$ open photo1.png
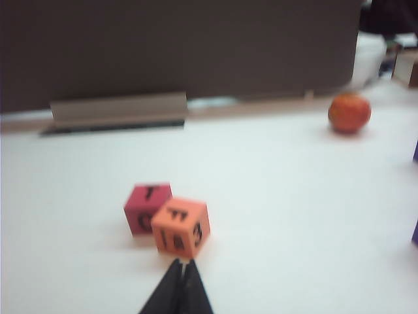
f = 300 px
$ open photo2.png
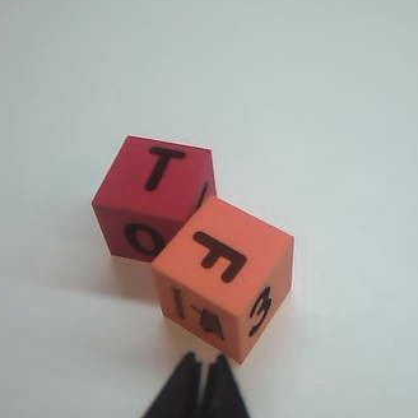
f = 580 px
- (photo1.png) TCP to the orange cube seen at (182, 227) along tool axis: 18 centimetres
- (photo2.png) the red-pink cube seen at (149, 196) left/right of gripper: left
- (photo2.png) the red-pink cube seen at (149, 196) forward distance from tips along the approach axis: 18 centimetres
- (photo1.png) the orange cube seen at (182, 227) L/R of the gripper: left
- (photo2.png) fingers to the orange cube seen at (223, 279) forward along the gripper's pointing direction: 14 centimetres
